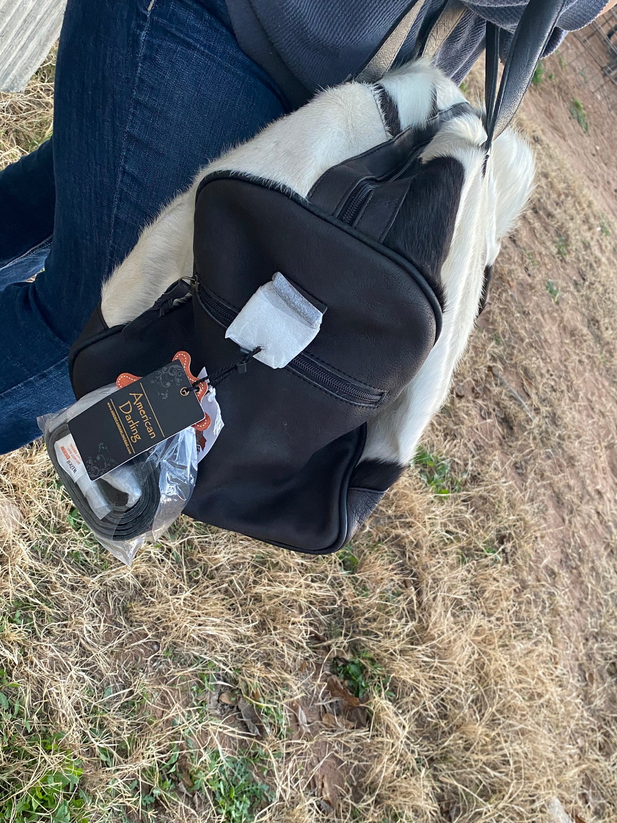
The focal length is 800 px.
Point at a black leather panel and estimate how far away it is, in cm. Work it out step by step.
Pixel: (327, 270)
Opposite edges: (199, 197), (424, 357)
Span in pixels = √((424 − 199)² + (357 − 197)²) = 276 px
Real span ≈ 20.2 cm
Distance from the camera = focal length × real span ÷ span in pixels = 800 × 20.2 ÷ 276 = 58.6 cm
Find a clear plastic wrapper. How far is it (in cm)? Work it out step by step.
Pixel: (127, 484)
Opposite edges: (38, 421), (176, 517)
Span in pixels = √((176 − 38)² + (517 − 421)²) = 168 px
Real span ≈ 13.1 cm
Distance from the camera = focal length × real span ÷ span in pixels = 800 × 13.1 ÷ 168 = 62.4 cm
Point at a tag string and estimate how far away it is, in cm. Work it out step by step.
Pixel: (228, 370)
Opposite edges: (194, 388), (261, 349)
Span in pixels = √((261 − 194)² + (388 − 349)²) = 78 px
Real span ≈ 5.9 cm
Distance from the camera = focal length × real span ÷ span in pixels = 800 × 5.9 ÷ 78 = 60.5 cm
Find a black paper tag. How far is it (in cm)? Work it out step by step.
Pixel: (135, 420)
Opposite edges: (80, 452), (190, 385)
Span in pixels = √((190 − 80)² + (452 − 385)²) = 129 px
Real span ≈ 9.6 cm
Distance from the camera = focal length × real span ÷ span in pixels = 800 × 9.6 ÷ 129 = 59.5 cm
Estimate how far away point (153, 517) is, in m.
0.620
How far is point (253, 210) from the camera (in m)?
0.575
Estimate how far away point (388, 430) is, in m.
0.686
